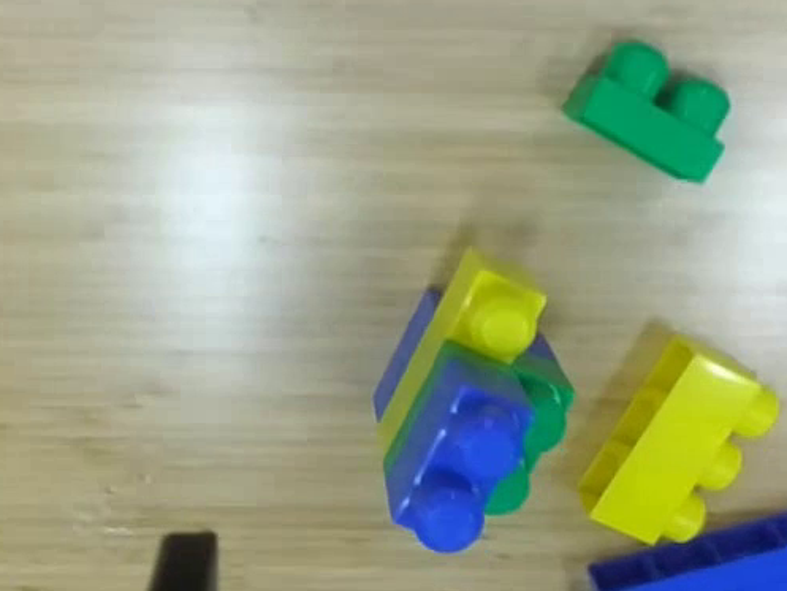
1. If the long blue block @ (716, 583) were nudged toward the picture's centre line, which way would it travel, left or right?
left
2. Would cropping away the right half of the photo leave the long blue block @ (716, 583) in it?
no
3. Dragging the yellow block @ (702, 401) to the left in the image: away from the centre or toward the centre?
toward the centre
